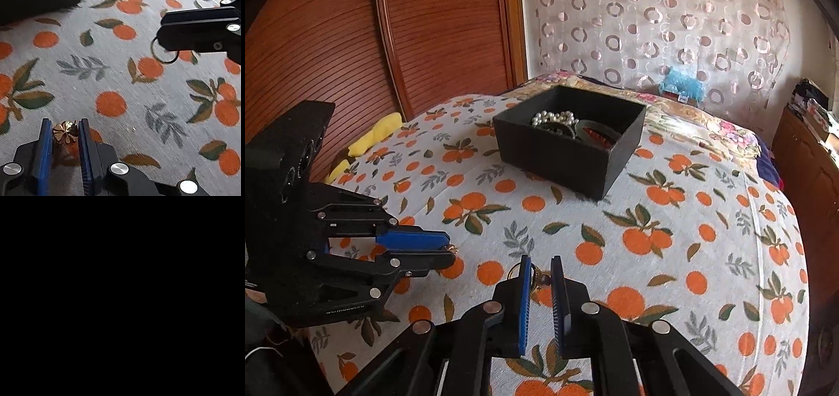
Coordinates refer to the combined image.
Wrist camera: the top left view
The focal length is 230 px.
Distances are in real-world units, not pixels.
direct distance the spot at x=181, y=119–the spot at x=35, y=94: 4.1 inches
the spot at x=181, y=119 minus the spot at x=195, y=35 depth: 1.4 inches
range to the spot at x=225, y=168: 5.7 inches
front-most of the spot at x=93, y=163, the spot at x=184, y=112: the spot at x=93, y=163
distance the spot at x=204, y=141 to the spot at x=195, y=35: 2.9 inches
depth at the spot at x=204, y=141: 6.0 inches
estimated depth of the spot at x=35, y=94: 5.6 inches
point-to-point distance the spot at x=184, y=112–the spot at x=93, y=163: 3.8 inches
